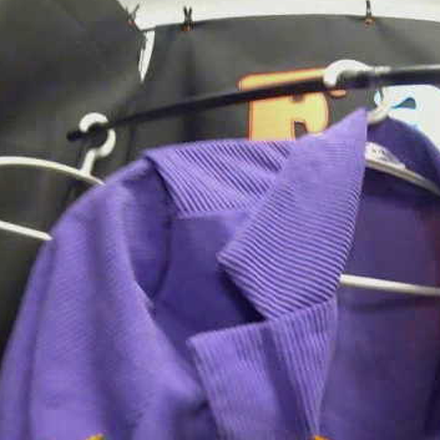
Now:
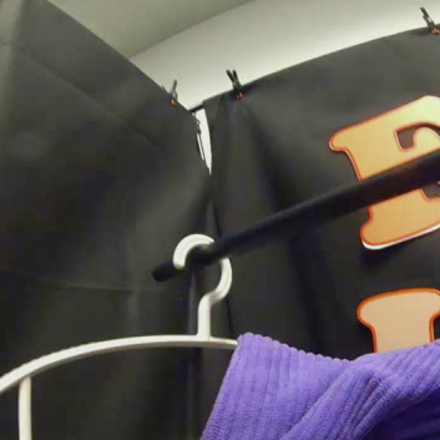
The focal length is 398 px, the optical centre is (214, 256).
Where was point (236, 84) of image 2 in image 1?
[187, 19]
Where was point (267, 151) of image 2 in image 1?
[191, 77]
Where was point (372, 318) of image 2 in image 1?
hidden
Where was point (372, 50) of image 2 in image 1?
[309, 20]
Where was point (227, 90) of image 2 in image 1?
[178, 22]
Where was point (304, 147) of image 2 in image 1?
[220, 82]
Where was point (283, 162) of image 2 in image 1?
[200, 89]
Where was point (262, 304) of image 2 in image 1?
hidden
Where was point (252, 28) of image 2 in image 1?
out of view
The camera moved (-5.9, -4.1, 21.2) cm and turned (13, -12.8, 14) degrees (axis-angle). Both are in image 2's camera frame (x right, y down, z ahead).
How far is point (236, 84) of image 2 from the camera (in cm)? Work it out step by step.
In image 1: (187, 19)
Lens distortion: too large to triangulate
Depth by eye ≈ 91.4 cm
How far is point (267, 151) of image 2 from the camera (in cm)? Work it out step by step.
In image 1: (191, 77)
Lens distortion: too large to triangulate
Depth by eye ≈ 83.1 cm
